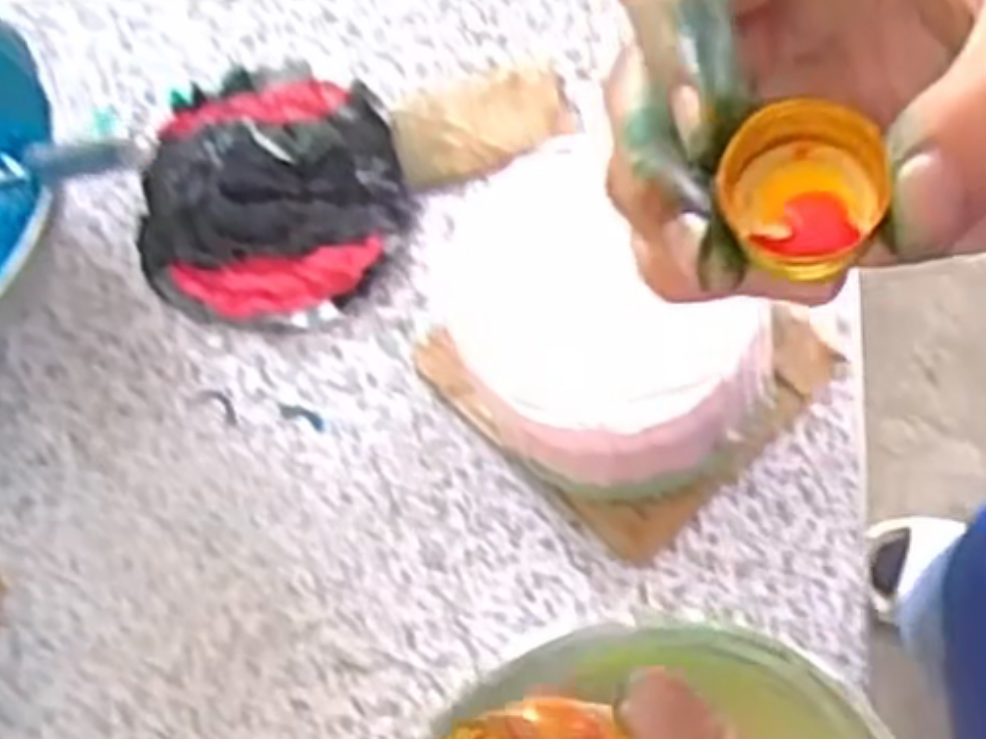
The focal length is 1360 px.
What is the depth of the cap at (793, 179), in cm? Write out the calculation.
Edges: (803, 98), (803, 282)
Actual size ≈ 2.6 cm
Apparent size = 282 - 98 = 184 px
Depth = focal length * actual size / apparent size = 1360 * 2.6 / 184 = 19.2 cm
